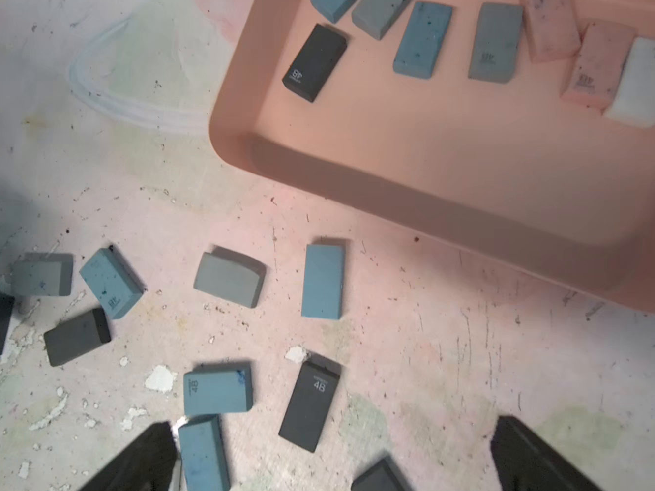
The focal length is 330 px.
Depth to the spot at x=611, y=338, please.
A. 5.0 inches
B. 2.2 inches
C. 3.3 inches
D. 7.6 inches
D
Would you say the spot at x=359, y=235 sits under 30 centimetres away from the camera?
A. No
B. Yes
B
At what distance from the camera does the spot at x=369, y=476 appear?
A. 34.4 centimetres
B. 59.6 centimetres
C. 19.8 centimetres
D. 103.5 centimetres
C
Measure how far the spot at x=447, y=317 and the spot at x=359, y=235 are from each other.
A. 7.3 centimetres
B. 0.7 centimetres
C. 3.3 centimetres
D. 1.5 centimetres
A
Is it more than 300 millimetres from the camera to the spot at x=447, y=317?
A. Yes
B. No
B
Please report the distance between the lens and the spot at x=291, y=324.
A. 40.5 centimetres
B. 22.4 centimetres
B
